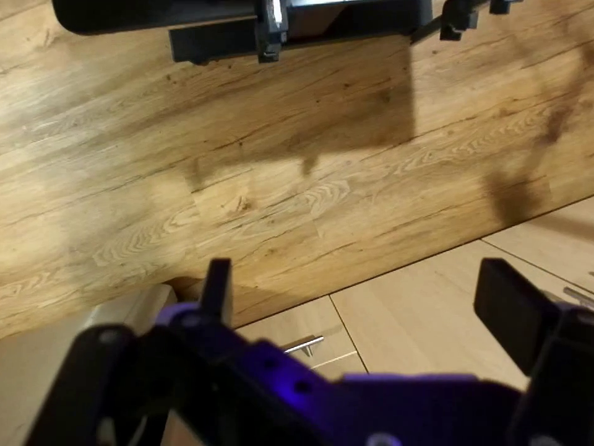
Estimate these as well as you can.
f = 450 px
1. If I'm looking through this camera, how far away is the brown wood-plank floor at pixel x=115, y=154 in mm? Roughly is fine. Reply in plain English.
The depth is 1097 mm.
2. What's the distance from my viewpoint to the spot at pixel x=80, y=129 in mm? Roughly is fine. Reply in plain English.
Close to 1074 mm.
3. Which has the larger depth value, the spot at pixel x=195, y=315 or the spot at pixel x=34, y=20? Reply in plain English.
The spot at pixel x=34, y=20 lies farther out.
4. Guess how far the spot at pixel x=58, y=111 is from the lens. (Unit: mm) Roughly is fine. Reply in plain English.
Maybe 1060 mm.
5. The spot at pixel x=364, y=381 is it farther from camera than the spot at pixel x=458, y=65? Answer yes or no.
No.
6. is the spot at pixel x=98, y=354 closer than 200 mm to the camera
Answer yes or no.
Yes.
